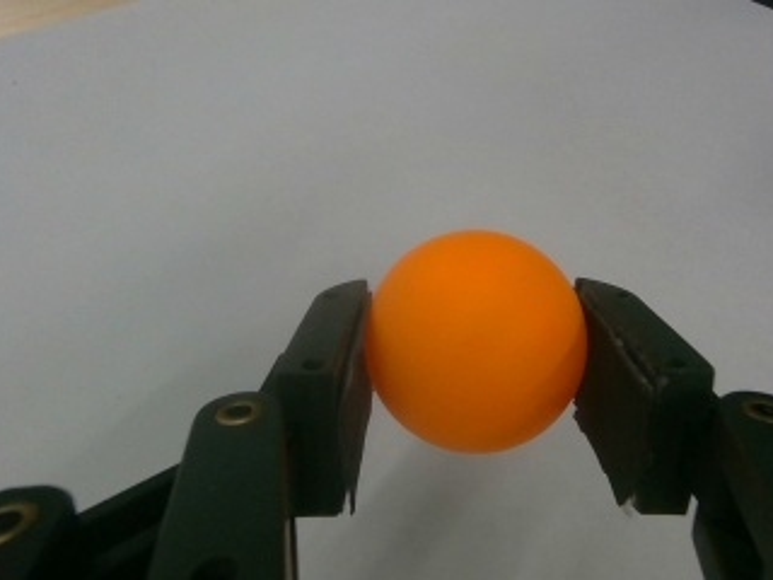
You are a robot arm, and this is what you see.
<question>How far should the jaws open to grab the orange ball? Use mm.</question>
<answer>35 mm or so.</answer>
